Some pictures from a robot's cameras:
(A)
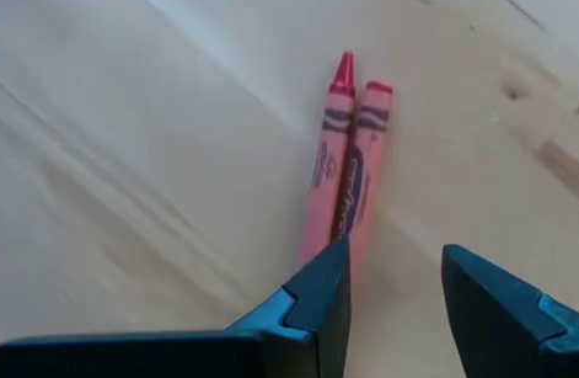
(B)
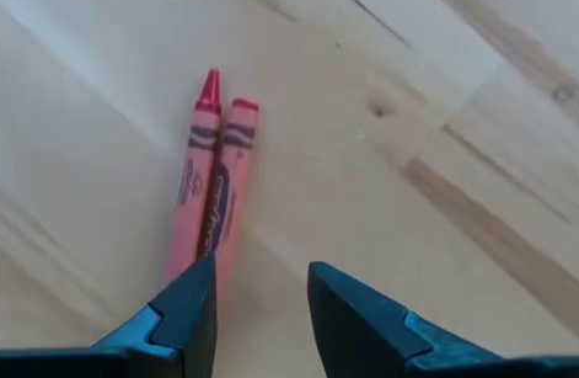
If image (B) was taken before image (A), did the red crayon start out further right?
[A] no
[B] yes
[A] no
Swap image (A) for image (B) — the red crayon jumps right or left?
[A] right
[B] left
[B] left
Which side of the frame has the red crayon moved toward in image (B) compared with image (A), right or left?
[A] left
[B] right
[A] left
